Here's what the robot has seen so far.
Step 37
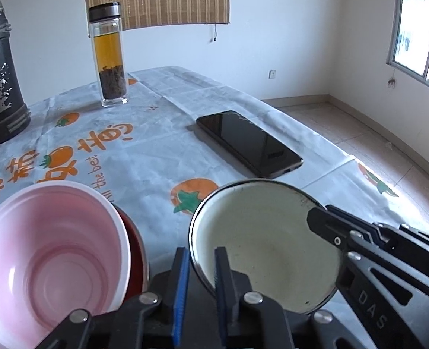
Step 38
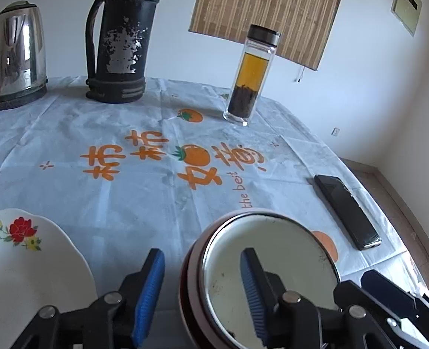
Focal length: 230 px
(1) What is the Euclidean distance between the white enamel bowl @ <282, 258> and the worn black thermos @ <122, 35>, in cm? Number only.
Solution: 44.1
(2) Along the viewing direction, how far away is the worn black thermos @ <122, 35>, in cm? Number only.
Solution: 34.9
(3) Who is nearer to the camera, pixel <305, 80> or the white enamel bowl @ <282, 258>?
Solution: white enamel bowl @ <282, 258>
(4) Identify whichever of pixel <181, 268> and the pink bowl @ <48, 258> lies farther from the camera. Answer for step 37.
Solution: pink bowl @ <48, 258>
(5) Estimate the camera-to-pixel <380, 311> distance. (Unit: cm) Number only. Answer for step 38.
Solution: 8.7
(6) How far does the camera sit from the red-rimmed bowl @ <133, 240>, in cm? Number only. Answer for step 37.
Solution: 11.4
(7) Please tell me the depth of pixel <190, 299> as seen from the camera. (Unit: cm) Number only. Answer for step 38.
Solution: 10.8
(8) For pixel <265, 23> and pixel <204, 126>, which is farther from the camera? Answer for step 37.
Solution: pixel <265, 23>
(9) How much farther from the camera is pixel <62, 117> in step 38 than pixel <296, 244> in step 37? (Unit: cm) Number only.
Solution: 18.8
